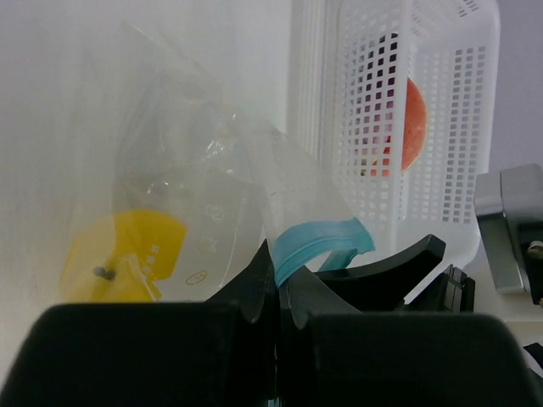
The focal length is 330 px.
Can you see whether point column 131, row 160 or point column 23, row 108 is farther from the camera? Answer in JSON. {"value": "point column 131, row 160"}
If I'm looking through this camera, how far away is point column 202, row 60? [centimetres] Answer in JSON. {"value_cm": 26.7}
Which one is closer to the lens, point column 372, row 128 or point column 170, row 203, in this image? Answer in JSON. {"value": "point column 170, row 203"}
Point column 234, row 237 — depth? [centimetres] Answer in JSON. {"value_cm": 29.7}
